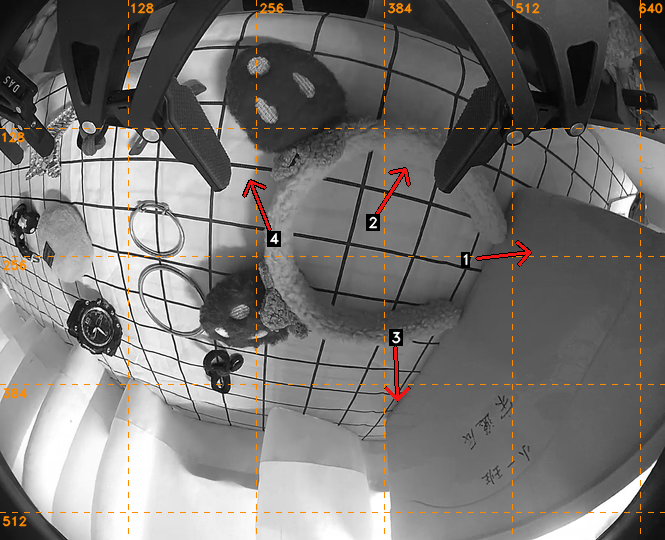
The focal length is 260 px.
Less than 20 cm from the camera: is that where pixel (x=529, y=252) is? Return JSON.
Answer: {"value": true}
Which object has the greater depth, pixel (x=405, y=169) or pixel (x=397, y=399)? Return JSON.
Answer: {"value": "pixel (x=397, y=399)"}
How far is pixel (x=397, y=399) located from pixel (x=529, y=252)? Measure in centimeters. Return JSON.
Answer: {"value_cm": 20.9}
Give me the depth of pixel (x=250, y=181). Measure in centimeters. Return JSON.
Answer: {"value_cm": 14.8}
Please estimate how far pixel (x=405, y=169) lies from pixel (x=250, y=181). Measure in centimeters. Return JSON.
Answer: {"value_cm": 9.6}
